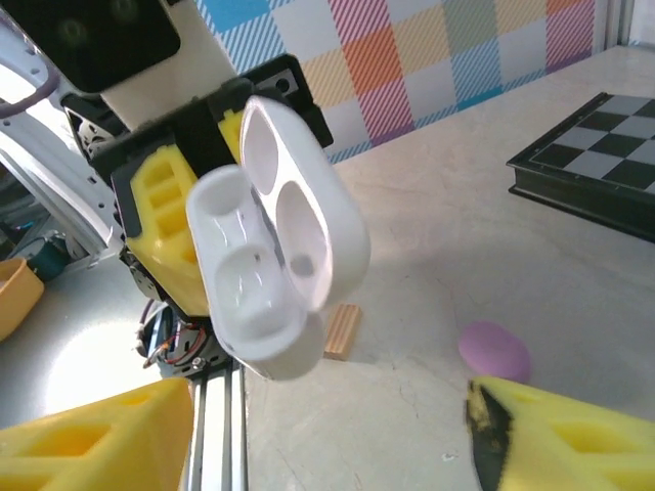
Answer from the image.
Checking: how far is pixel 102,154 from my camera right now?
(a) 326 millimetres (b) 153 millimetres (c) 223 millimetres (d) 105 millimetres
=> (b) 153 millimetres
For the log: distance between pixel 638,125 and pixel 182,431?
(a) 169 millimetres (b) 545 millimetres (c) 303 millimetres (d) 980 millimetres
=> (b) 545 millimetres
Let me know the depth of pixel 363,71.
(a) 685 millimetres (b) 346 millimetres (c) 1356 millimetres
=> (a) 685 millimetres
